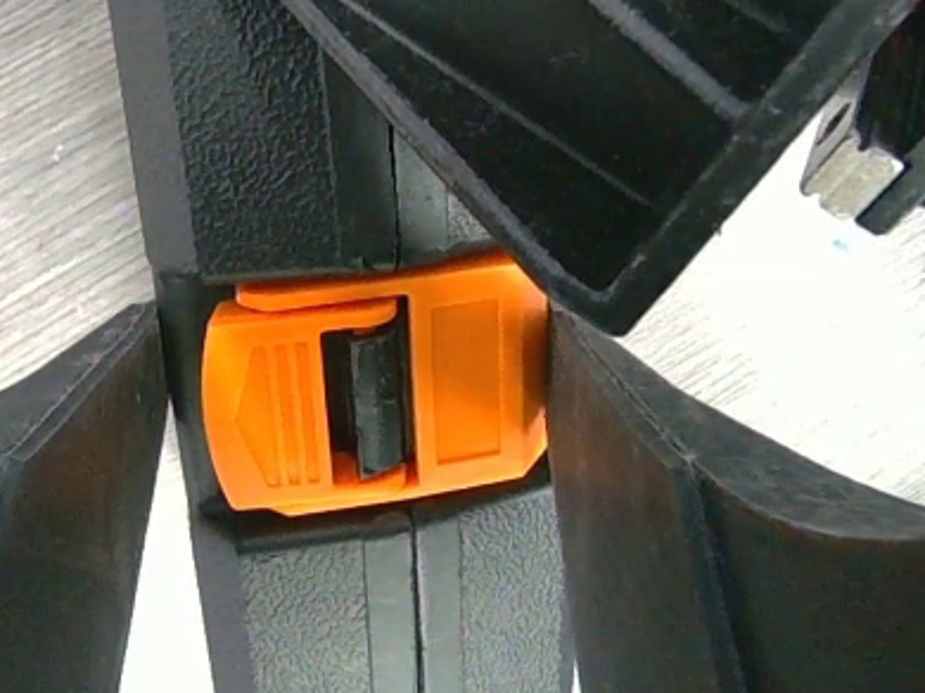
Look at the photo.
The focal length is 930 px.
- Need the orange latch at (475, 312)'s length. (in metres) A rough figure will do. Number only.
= 0.05
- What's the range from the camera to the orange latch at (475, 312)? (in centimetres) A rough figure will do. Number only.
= 13
